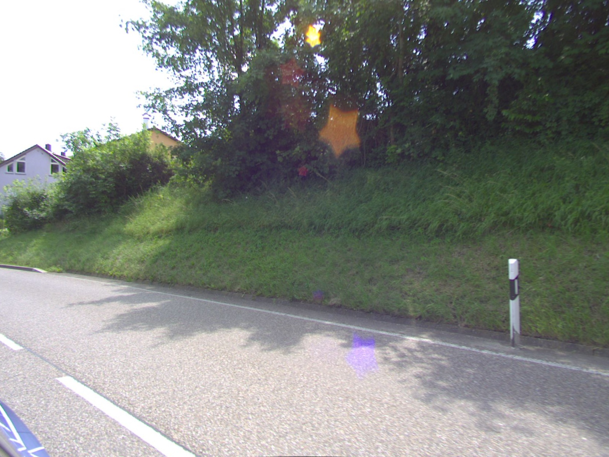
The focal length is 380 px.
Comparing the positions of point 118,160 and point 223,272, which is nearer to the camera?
point 223,272

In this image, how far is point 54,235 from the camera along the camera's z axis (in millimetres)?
18999

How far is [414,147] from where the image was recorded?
1047 cm

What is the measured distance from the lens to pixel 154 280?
37.5ft

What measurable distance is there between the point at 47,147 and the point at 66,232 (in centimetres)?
3909

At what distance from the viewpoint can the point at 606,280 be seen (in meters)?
5.20

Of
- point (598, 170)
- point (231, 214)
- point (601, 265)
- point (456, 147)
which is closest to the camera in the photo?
point (601, 265)

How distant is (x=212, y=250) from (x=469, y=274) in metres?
7.18

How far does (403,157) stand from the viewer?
11.0m

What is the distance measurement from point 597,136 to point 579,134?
13.1 inches

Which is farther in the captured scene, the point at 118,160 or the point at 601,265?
the point at 118,160

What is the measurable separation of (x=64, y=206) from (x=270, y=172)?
1253cm

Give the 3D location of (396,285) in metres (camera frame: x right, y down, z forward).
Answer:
(1.68, 1.02, 6.95)

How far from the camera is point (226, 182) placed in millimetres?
13461

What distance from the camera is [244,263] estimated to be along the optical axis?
32.5 feet

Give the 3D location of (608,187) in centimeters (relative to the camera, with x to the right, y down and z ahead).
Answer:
(490, -64, 609)

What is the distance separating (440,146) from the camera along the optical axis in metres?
9.90

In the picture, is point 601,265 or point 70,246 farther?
point 70,246

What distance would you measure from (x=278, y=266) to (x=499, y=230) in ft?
15.6

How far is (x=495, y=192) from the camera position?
761 cm

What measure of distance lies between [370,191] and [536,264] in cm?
454

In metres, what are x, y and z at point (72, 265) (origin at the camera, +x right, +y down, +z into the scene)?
(-9.14, 1.43, 15.03)

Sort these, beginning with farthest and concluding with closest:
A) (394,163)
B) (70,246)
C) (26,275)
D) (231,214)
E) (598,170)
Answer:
(70,246) → (26,275) → (231,214) → (394,163) → (598,170)
